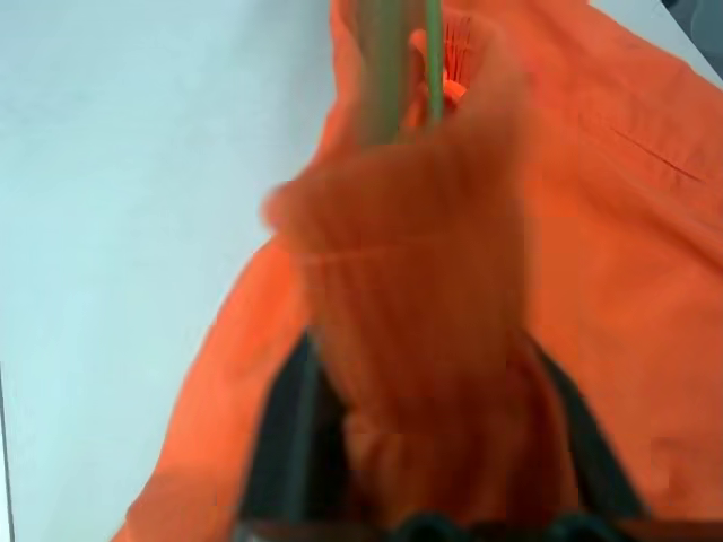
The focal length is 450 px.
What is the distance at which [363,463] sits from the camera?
0.07m

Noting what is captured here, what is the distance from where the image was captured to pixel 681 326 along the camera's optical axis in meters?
0.18

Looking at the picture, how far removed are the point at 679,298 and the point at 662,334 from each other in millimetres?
18

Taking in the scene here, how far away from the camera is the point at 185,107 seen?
24.9cm

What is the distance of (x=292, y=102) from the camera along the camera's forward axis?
24.1 cm

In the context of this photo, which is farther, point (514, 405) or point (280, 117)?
point (280, 117)

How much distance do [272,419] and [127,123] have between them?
248mm

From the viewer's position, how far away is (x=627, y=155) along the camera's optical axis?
194 millimetres

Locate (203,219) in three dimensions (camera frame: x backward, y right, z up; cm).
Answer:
(-23.0, -8.2, 2.7)

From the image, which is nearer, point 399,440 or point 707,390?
point 399,440

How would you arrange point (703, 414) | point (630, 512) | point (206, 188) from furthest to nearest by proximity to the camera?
point (206, 188) → point (703, 414) → point (630, 512)

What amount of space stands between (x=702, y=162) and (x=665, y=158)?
14mm

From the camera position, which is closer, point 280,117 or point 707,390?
point 707,390

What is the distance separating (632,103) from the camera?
0.649 feet

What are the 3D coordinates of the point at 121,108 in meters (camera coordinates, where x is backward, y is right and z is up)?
(-0.254, -0.140, 0.094)

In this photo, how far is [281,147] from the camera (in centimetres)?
23.6

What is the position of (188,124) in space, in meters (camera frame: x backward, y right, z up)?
(-0.246, -0.098, 0.082)

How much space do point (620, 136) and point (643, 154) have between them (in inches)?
0.49

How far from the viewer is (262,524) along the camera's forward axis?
57mm

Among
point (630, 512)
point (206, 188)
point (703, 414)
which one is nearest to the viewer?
point (630, 512)

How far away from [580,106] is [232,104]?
0.18 metres

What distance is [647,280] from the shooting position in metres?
0.19
